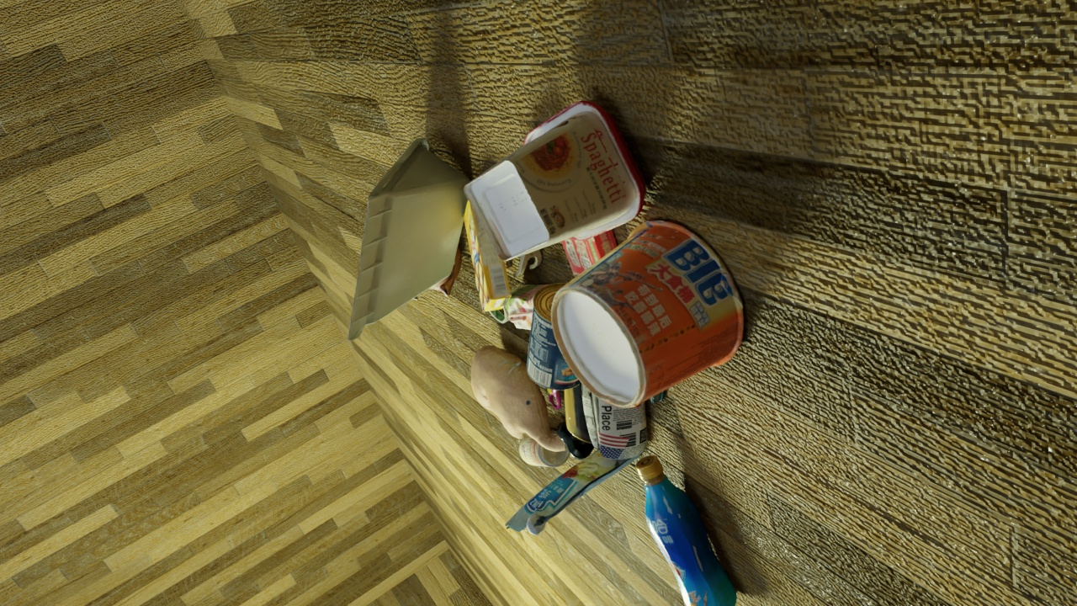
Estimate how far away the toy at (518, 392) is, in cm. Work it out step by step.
Opposite edges: (490, 346), (553, 452)
Physical span ~ 19.7 cm
Apparent span = sqrt((553 - 490)**2 + (452 - 346)**2) = 123 px
Focal length ~ 770 px
Depth = focal length * physical span / apparent span = 770 * 19.7 / 123 = 123.3 cm
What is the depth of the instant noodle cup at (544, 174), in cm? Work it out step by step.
Opposite edges: (487, 226), (626, 149)
Physical span ~ 14.2 cm
Apparent span = sqrt((626 - 487)**2 + (226 - 149)**2) = 159 px
Depth = focal length * physical span / apparent span = 770 * 14.2 / 159 = 68.8 cm
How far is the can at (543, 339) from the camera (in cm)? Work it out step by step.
Opposite edges: (541, 286), (558, 390)
Physical span ~ 12.6 cm
Apparent span = sqrt((558 - 541)**2 + (390 - 286)**2) = 105 px
Depth = focal length * physical span / apparent span = 770 * 12.6 / 105 = 92.4 cm
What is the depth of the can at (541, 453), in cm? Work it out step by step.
Opposite edges: (517, 446), (568, 458)
Physical span ~ 8.7 cm
Apparent span = sqrt((568 - 517)**2 + (458 - 446)**2) = 52 px
Depth = focal length * physical span / apparent span = 770 * 8.7 / 52 = 128.8 cm
